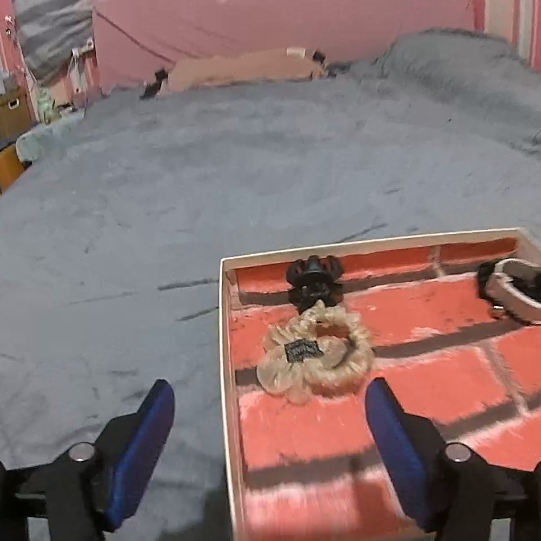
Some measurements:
Q: For a vector drawn from the beige scrunchie at (x=316, y=352) to the watch at (x=524, y=292) in image coordinates, does its horizontal component point right or left?
A: right
Q: To keep the watch at (x=524, y=292) in the shot while discarding one half, left or right, which half goes?
A: left
